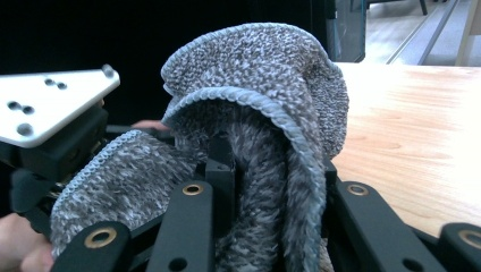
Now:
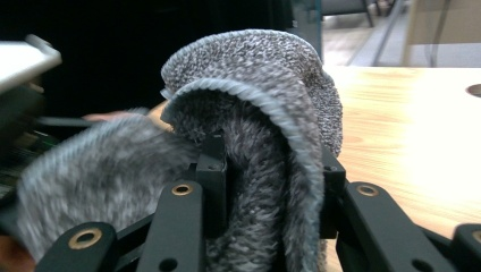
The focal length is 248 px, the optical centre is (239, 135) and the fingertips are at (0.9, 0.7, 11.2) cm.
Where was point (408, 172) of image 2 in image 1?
[453, 186]
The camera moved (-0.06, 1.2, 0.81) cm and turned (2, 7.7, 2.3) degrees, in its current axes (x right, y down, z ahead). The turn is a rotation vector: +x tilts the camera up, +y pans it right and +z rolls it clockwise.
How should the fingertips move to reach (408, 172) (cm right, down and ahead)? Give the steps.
Same point in image 1: (453, 186)
Lens distortion: small
Without the rotation = (453, 186) rotated by (-2, -7.7, -2.3) degrees = (404, 182)
Shift in y = 182 - 172 = 10 px
Pixels from centre = 182 - 135 = 47 px
Depth = (focal length * move down - pixels from centre * move ahead) / shift = (248 * 1.2 - 47 * 0.81) / 10 = (297.6 - 38.07) / 10 = 259.53 / 10 = 26.0 cm
Right of the camera ~ 18.0 cm
Down from the camera ~ 3.9 cm
Offset = (right, down, depth) - fingertips = (18.0, 3.9, 26.0) - (0.9, 0.7, 11.2) = (17.1, 3.2, 14.8) cm
Between the fingers? no
